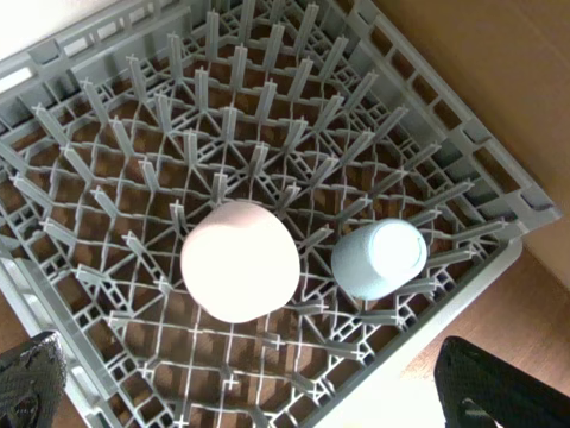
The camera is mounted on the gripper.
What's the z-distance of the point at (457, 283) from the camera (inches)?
Around 19.6 inches

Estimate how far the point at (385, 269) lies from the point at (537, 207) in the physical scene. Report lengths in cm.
Around 23.0 centimetres

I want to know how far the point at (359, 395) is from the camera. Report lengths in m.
Around 0.427 metres

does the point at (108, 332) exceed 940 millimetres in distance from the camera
No

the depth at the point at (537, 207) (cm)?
Around 46.7 centimetres

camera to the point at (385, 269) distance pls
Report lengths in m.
Around 0.360 metres

